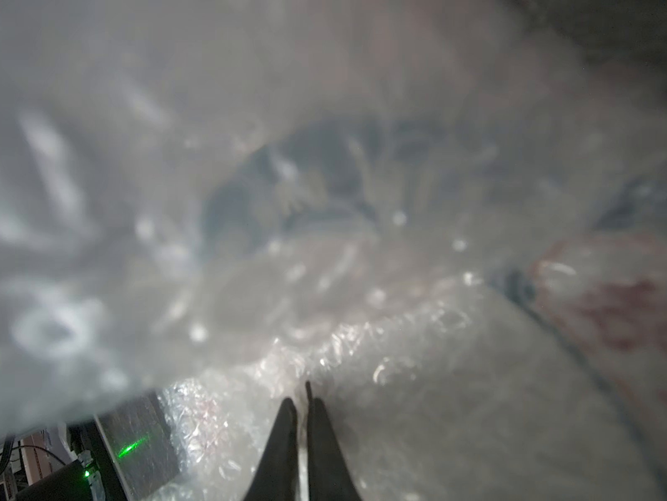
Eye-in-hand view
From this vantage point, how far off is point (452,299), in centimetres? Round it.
~8 cm
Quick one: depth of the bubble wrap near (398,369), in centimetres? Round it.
~8 cm
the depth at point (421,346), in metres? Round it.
~0.08 m
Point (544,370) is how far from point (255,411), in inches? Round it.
~4 in
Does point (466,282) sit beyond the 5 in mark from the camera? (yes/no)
No
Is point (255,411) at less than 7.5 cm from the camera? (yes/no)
No
